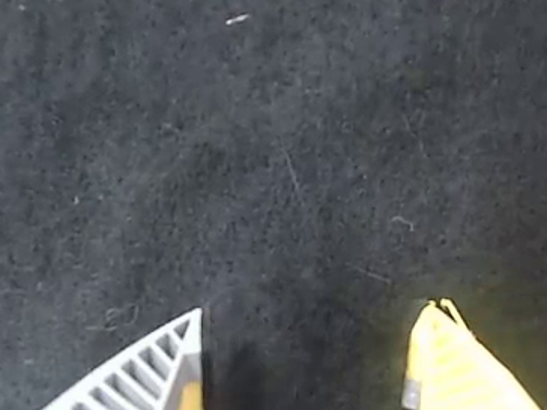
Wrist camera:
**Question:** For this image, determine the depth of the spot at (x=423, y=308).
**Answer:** It's about 13.4 cm away.

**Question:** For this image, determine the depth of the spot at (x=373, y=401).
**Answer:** It's about 13.3 cm away.

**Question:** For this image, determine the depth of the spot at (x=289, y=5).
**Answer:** It's about 13.9 cm away.

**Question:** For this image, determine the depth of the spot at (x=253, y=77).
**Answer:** It's about 13.8 cm away.

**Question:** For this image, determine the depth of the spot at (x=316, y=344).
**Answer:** It's about 13.4 cm away.

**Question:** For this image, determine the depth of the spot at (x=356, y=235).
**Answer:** It's about 13.5 cm away.

